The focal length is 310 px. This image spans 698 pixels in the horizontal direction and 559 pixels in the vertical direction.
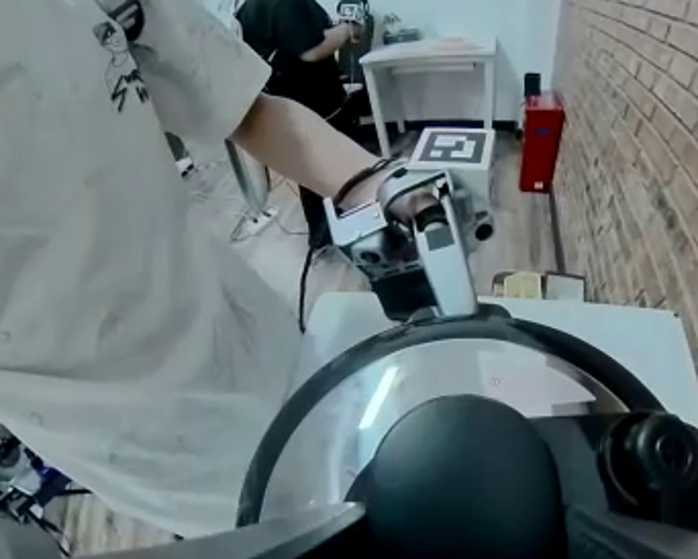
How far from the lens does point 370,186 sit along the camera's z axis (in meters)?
0.316

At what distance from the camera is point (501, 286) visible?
94.6 centimetres

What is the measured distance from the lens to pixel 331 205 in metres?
0.301

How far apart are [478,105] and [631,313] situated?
259.4 centimetres

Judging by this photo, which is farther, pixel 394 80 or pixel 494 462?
pixel 394 80

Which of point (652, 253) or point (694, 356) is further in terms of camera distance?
point (652, 253)

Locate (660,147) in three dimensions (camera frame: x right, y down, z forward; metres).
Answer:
(0.581, -0.324, 0.421)

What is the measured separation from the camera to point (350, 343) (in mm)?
478

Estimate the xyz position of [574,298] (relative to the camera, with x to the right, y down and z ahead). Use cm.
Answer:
(65.5, 2.8, 75.6)

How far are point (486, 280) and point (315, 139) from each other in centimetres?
124.5

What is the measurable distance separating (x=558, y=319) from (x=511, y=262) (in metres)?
1.181

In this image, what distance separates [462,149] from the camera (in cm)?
24.8

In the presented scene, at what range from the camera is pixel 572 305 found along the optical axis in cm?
37.8

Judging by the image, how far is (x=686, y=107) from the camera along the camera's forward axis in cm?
32.6

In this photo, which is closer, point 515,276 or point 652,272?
point 652,272

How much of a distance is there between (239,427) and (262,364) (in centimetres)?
9.1

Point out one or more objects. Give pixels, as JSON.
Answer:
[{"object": "black valve", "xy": [658, 451]}, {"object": "black lid knob", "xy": [458, 521]}]

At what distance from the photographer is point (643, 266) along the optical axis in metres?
0.463
